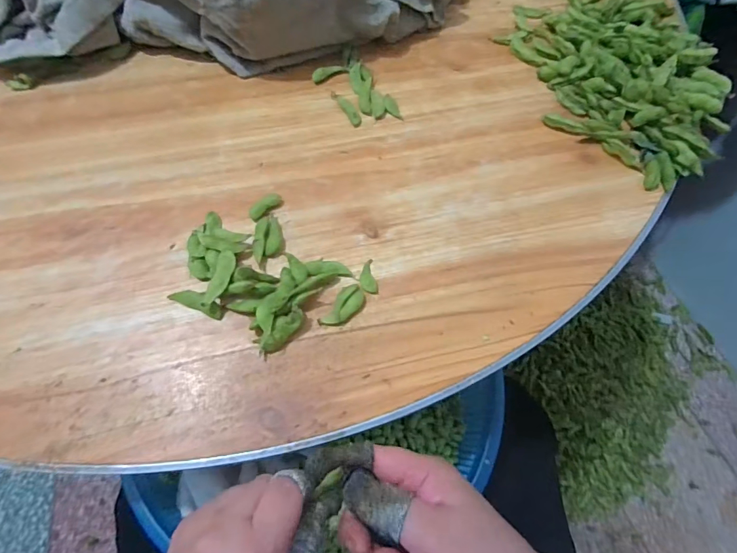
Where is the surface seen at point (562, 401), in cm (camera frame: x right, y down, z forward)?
(45.9, 29.6, 97.1)

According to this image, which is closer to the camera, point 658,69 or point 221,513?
point 221,513

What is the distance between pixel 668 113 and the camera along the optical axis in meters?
0.425

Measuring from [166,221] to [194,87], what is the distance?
0.164m

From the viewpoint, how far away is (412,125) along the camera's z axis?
0.427 metres

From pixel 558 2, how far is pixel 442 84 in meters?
0.224

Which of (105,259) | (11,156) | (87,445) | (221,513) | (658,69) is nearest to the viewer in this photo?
(221,513)

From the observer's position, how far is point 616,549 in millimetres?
935

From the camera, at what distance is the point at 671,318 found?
120.2cm

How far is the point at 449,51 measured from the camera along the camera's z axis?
0.480 metres

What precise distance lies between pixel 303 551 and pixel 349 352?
0.432 feet

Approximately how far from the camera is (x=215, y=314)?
32.7 centimetres

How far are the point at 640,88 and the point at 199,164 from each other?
0.451m

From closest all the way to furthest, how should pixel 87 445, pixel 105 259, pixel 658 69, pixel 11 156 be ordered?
pixel 87 445 < pixel 105 259 < pixel 11 156 < pixel 658 69

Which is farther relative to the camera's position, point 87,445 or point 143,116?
point 143,116

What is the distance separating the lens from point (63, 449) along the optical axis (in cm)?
28.5

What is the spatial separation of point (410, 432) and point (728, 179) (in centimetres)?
116.0

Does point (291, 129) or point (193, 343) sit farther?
point (291, 129)

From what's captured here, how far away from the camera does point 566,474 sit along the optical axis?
0.948 m

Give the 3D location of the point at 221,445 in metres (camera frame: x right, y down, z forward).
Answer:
(-0.103, 0.118, 0.289)

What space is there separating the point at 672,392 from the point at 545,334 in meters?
1.027

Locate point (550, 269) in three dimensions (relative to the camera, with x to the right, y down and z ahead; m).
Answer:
(0.159, -0.006, 0.361)

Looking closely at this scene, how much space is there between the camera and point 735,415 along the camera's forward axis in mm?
1084
